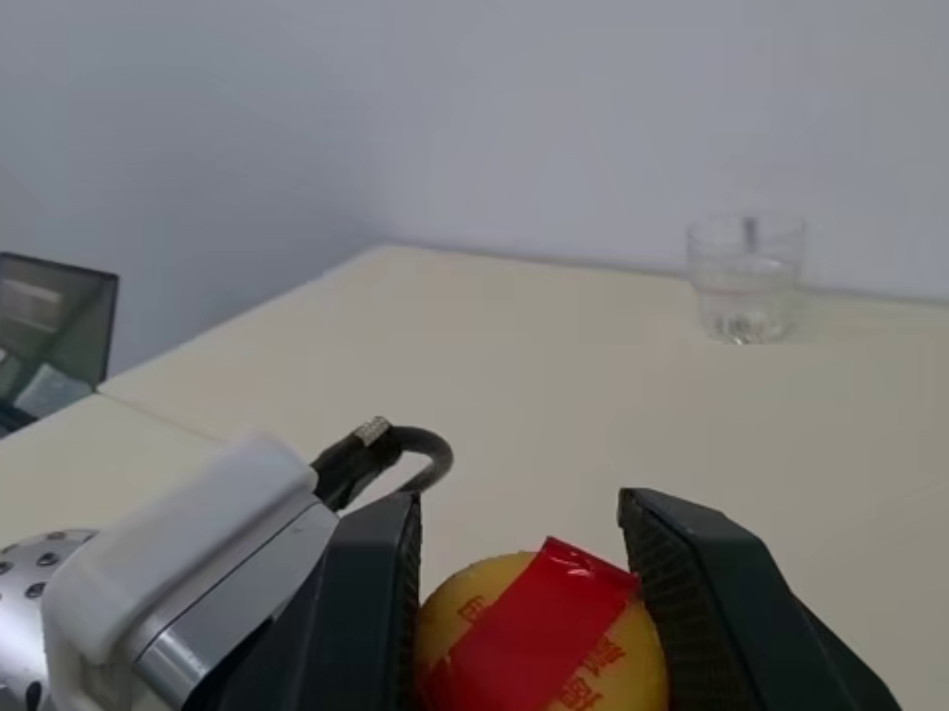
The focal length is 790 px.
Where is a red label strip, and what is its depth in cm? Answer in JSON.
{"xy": [497, 680], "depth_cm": 7.9}
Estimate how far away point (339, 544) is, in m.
0.079
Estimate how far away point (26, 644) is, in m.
0.190
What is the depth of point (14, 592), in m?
0.203
